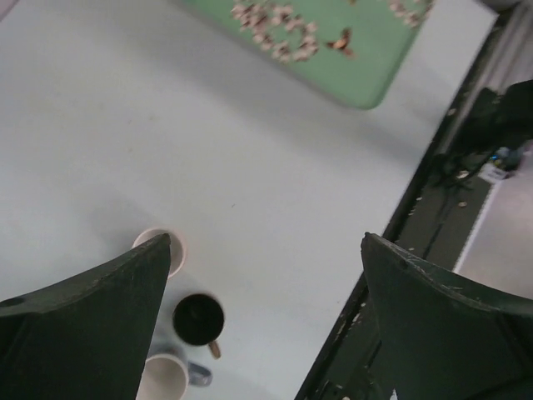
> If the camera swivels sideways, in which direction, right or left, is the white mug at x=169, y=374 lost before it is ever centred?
right
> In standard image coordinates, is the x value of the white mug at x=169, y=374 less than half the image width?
yes
